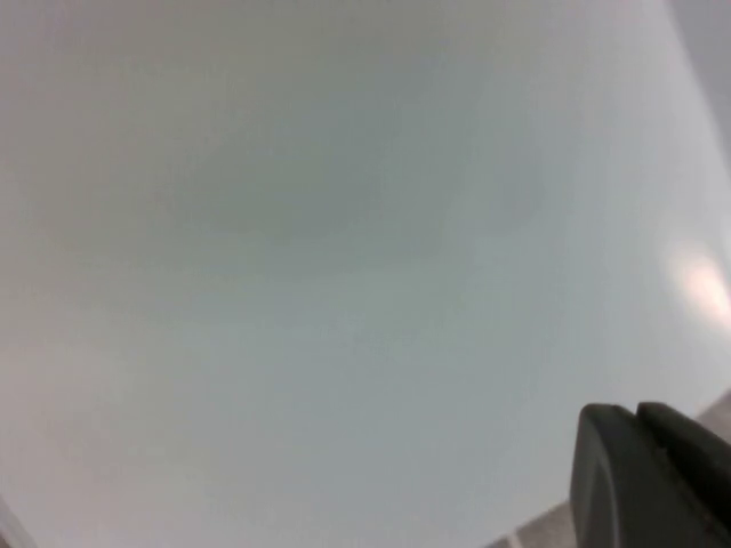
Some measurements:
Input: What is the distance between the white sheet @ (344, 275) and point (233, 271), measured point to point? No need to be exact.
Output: 3 centimeters.
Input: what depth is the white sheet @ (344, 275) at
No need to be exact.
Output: 20 centimeters.
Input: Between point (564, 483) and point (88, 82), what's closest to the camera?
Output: Point (88, 82).
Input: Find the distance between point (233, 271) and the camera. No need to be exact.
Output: 20 centimeters.
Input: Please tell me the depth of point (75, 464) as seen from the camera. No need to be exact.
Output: 20 centimeters.
